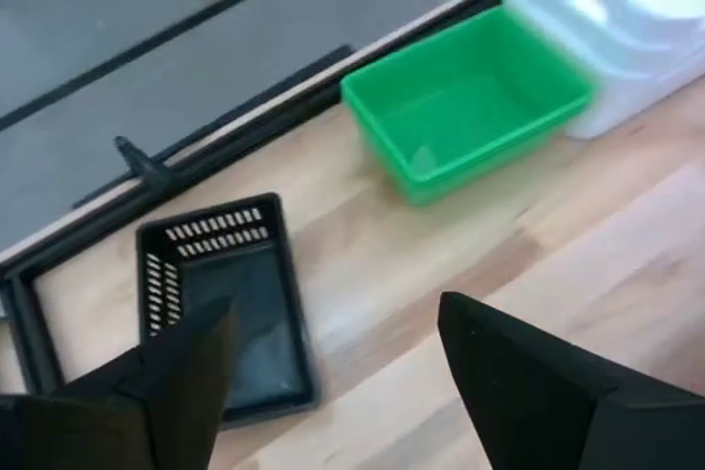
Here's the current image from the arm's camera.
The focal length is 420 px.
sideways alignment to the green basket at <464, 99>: Right: 0.139 metres.
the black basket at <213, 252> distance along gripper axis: 0.241 metres.
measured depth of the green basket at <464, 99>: 0.379 metres.
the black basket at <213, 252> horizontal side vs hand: Left.
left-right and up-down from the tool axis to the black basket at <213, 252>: Left: 0.083 metres, down: 0.079 metres.
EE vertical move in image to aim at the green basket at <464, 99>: Up.
